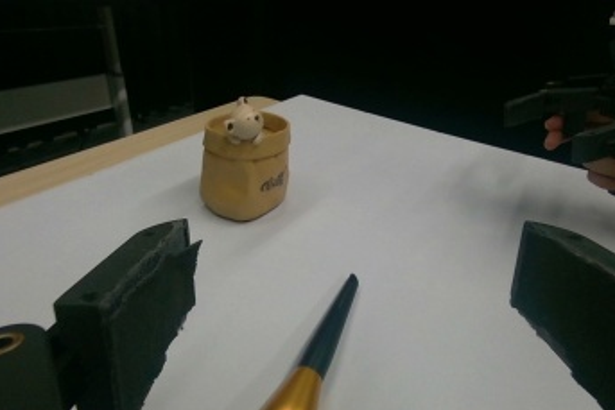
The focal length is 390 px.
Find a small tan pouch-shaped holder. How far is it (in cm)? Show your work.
Location: (244, 172)
Edges: (202, 163), (286, 167)
Apparent size = √((286 - 202)² + (167 - 163)²) = 84 px
Physical size ≈ 7.3 cm
Distance = focal length · physical size / apparent size = 390 · 7.3 / 84 = 33.9 cm
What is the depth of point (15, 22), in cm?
135.0
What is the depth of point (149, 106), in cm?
200.5
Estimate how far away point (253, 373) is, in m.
0.226
